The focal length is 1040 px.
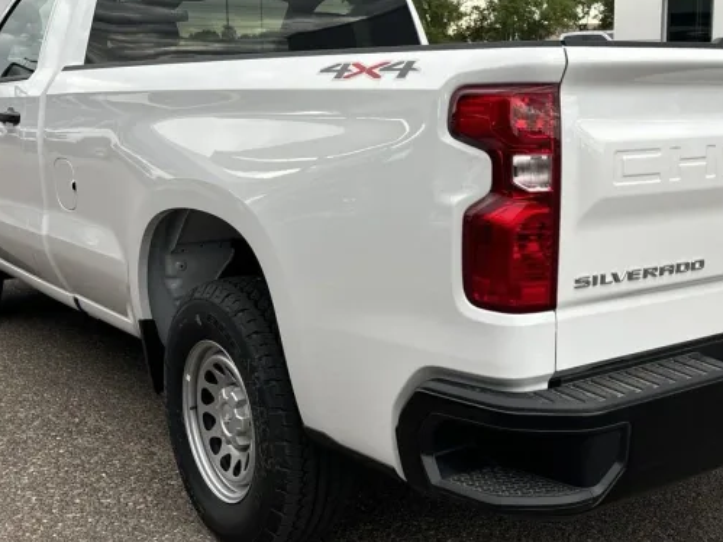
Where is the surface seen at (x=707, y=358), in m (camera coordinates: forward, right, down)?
(2.47, 0.84, 0.21)

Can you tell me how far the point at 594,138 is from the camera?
2231 mm

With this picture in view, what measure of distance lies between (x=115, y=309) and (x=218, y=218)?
3.26 ft

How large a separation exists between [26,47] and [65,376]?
153 cm

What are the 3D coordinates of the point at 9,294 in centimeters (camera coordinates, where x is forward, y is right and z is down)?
(679, -219, 15)

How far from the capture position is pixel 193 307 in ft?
10.4

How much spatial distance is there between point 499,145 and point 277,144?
2.54ft

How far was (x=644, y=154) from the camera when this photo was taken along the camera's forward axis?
2301 mm

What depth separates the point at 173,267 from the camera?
3639mm

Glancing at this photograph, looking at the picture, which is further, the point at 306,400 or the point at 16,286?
the point at 16,286

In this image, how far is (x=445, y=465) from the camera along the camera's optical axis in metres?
2.40

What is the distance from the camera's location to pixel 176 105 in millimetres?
3247

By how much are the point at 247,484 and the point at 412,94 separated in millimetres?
1438

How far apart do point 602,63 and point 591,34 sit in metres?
0.19

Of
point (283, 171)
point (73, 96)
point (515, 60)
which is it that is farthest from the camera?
point (73, 96)

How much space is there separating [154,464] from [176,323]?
38.0 inches

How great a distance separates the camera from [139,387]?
4.92 m

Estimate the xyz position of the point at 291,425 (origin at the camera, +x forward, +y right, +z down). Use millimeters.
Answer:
(2859, -185, 416)

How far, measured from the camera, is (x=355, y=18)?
15.5 ft

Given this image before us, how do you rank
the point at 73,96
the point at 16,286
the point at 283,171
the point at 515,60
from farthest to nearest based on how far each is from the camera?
the point at 16,286 > the point at 73,96 > the point at 283,171 > the point at 515,60

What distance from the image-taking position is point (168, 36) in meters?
4.37

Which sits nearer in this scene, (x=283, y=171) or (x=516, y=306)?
(x=516, y=306)
